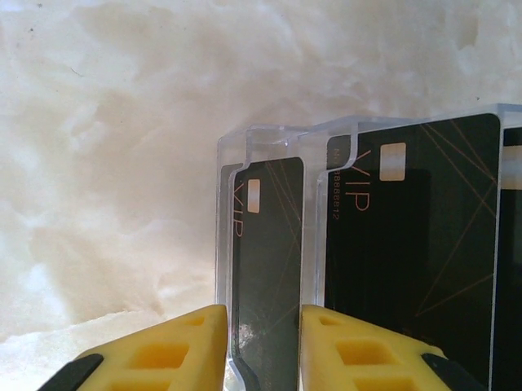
How far left/right must the TCP travel to sit in line with the card near <412, 234>? -> Right by 4.1 centimetres
Looking at this wrist-camera photo, should the end effector go up or down to be pointed right at the card near <412, 234>? -> Up
How far ahead of the fingertips is the card near <412, 234>, measured along the gripper's pointing direction? -> 0.6 centimetres
